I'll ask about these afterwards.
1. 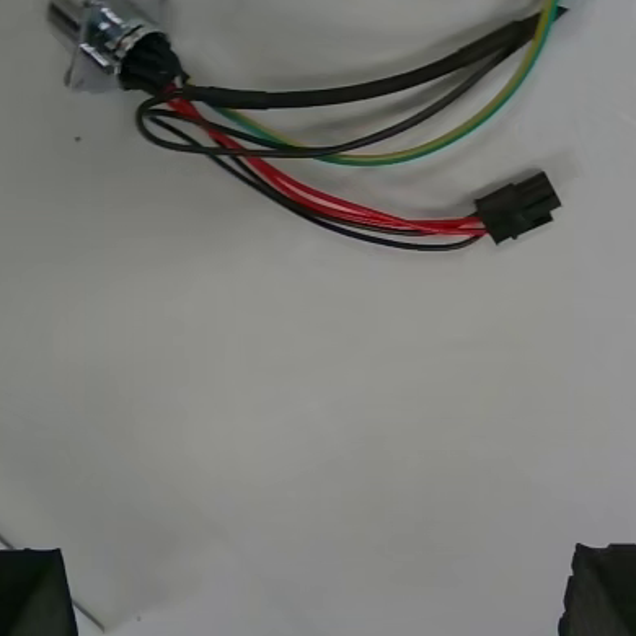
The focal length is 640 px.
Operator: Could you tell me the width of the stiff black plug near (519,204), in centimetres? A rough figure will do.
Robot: About 2cm.
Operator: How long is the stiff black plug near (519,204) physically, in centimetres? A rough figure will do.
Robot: About 3cm.
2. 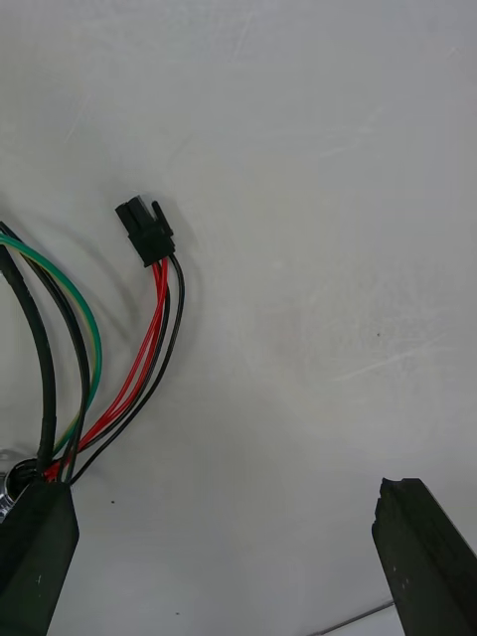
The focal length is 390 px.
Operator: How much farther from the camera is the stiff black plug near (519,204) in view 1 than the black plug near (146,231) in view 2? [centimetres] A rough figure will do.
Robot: 6cm.
